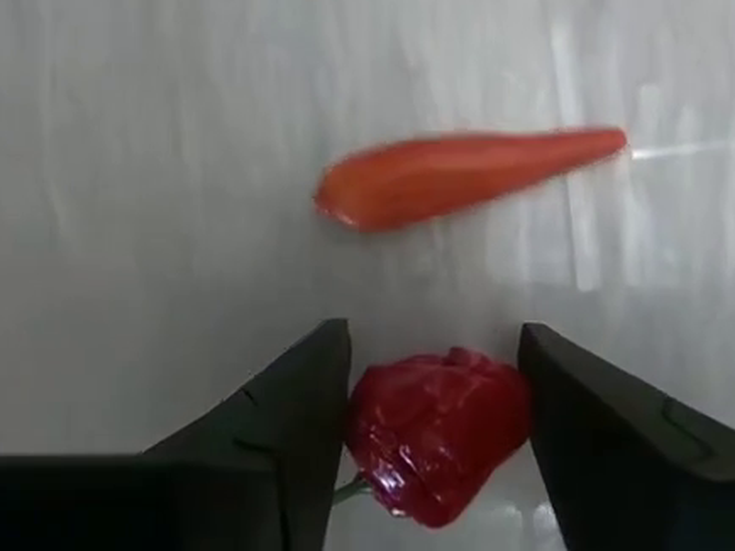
Please determine whether the slim red chili exceeds 7 centimeters in straight-line distance from the gripper's fingertips. Return JSON.
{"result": false}
For reaching the slim red chili, does the small red berry go up or down in the picture? Return JSON.
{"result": "up"}
